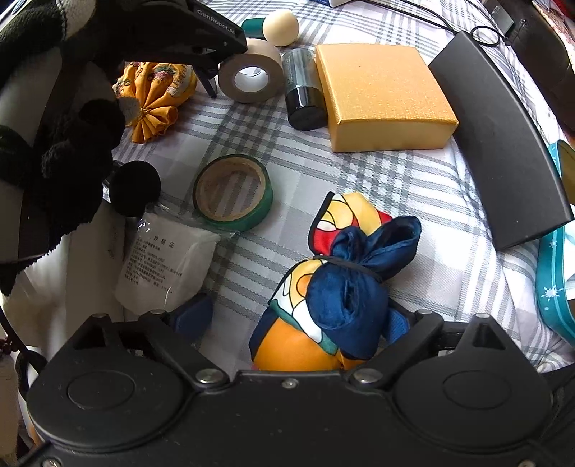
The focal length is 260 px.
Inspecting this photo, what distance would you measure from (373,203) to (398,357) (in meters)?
0.113

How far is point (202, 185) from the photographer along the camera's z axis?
0.523 ft

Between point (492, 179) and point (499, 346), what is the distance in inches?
5.26

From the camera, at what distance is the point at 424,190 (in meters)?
0.163

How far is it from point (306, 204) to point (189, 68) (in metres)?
0.146

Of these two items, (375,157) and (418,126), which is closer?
(418,126)

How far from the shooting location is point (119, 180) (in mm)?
147

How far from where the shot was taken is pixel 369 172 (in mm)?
171

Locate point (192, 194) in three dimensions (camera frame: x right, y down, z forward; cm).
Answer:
(-5.9, -2.4, 15.7)

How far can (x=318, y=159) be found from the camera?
0.568 ft

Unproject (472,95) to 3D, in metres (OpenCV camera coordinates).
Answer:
(0.136, -0.104, 0.146)

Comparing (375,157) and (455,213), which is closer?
(455,213)

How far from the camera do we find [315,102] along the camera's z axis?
16.3 centimetres

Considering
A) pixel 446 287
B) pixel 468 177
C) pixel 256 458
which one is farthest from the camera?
pixel 468 177

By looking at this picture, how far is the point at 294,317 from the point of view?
10.1 centimetres

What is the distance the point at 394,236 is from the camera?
0.113m

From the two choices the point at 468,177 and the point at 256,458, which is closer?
the point at 256,458

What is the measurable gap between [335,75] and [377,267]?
0.426 ft

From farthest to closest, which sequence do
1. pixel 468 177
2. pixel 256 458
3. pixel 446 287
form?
pixel 468 177, pixel 446 287, pixel 256 458

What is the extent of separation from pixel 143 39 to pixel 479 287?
250 mm

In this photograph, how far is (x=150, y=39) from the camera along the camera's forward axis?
0.105m

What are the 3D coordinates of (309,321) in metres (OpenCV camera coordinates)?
(0.008, 0.033, 0.099)

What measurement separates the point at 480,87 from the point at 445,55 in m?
0.047
